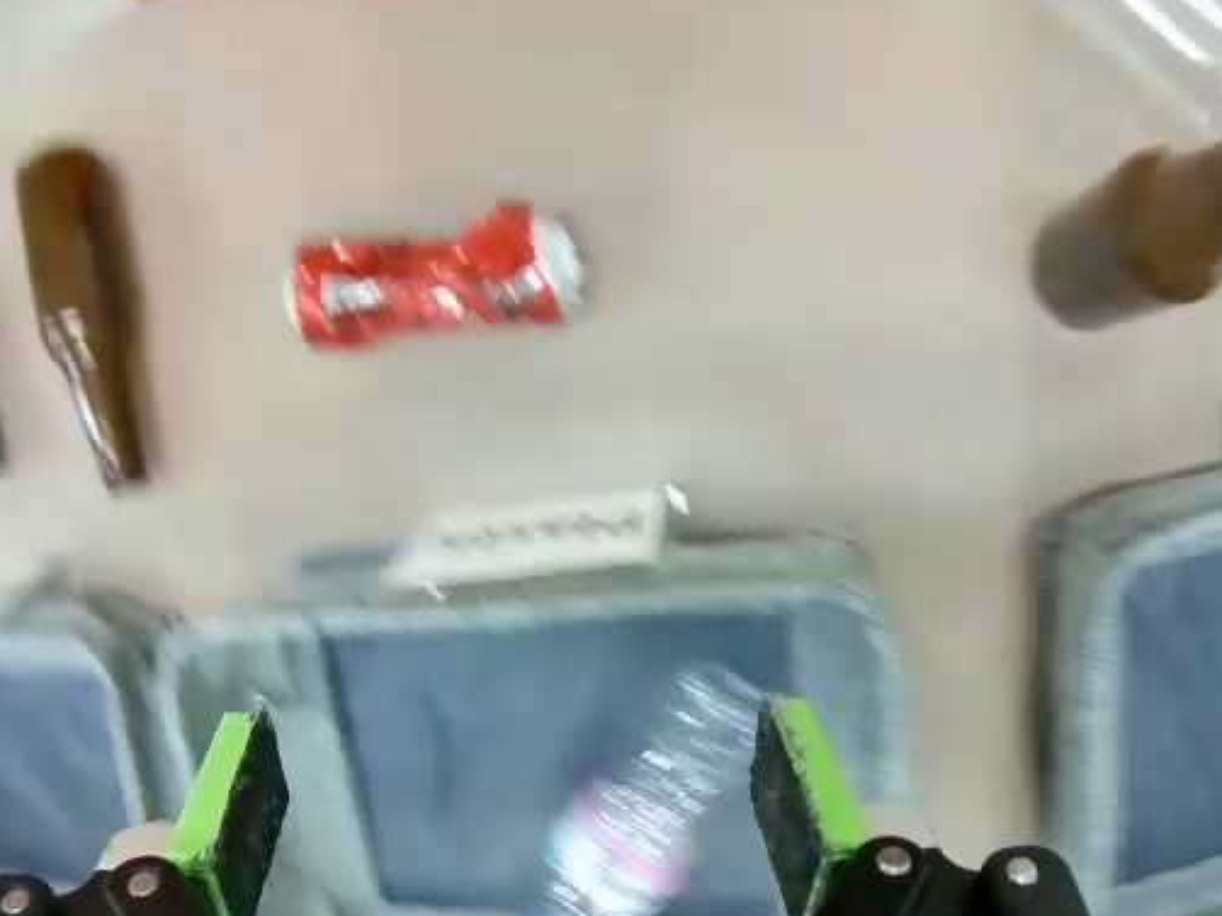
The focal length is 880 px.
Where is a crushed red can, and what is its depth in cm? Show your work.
Position in the image: (436, 285)
Opposite edges: (286, 294), (578, 258)
Size in the image = sqrt((578 - 286)^2 + (294 - 258)^2) = 294 px
Real size ≈ 12.8 cm
Depth = focal length * real size / size in the image = 880 * 12.8 / 294 = 38.3 cm
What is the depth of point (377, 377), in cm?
41.9
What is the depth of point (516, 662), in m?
0.40
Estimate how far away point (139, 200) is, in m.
0.45
